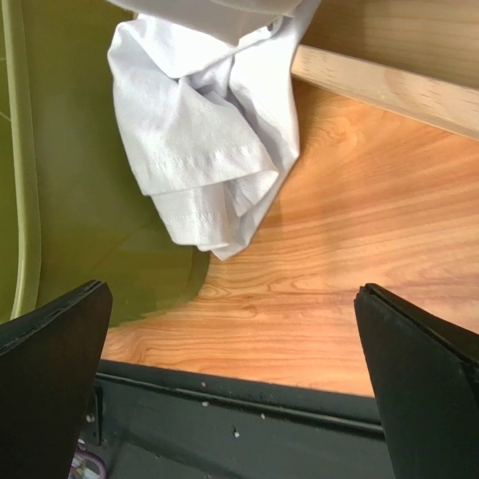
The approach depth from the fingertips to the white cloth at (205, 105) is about 17.9 centimeters.
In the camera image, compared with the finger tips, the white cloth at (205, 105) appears higher.
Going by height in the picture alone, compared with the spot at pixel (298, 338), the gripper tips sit higher.
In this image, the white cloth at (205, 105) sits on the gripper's left.
